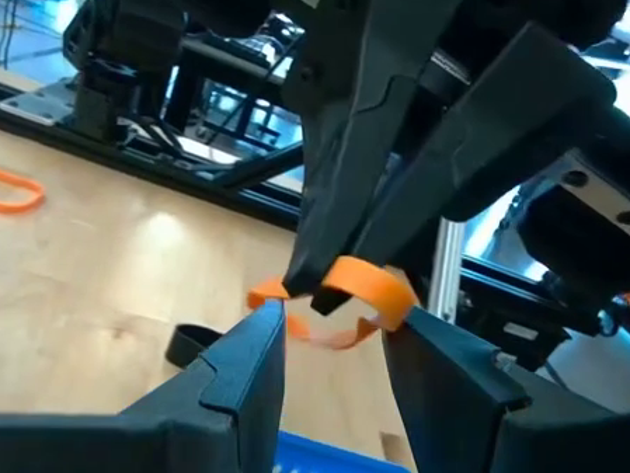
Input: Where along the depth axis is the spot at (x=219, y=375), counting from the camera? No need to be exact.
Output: 0.07 meters
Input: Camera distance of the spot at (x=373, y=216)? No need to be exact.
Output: 0.09 meters
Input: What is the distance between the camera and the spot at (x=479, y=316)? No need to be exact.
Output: 0.54 meters
